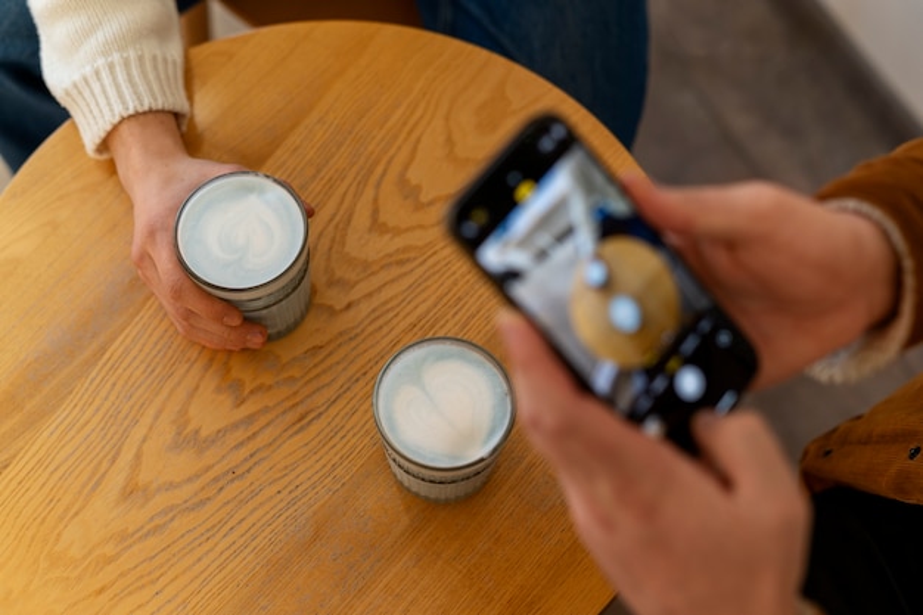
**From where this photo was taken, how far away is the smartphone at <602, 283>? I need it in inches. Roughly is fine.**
25 inches.

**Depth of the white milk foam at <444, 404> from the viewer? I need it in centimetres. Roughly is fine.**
71 centimetres.

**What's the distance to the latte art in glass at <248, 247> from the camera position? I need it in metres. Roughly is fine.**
0.73 metres.

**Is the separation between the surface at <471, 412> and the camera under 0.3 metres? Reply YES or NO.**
NO.

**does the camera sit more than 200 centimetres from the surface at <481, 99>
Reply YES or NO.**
NO.

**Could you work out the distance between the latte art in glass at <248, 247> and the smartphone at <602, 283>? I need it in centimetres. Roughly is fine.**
20 centimetres.

